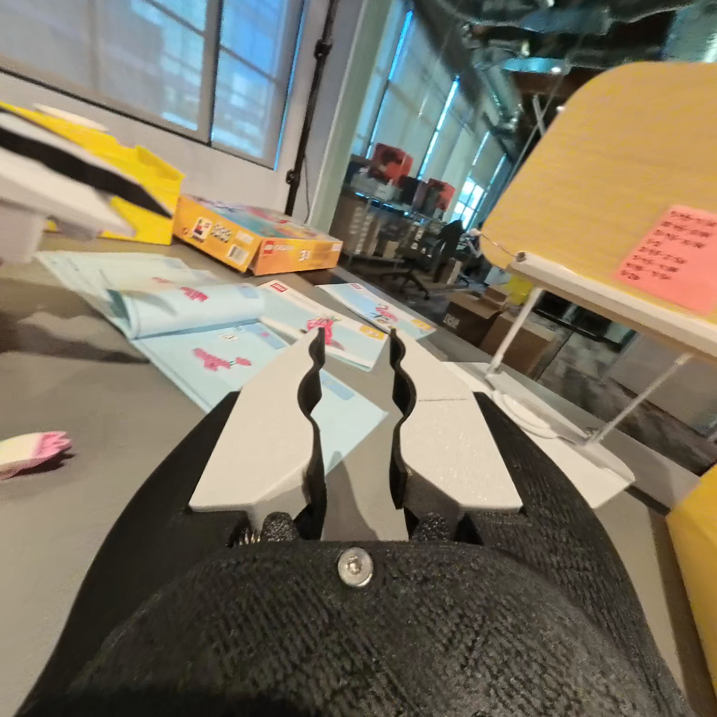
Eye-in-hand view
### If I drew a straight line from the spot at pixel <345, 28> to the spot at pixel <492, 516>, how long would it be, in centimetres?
Around 397.0 cm

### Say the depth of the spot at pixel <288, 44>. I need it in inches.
Around 109.5 in

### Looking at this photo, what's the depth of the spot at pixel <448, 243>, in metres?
Around 3.605 m

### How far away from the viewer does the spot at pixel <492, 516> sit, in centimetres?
Around 6.2 cm

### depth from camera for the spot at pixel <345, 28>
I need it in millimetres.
Around 2685 mm

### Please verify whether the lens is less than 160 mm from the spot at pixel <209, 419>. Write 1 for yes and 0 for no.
1

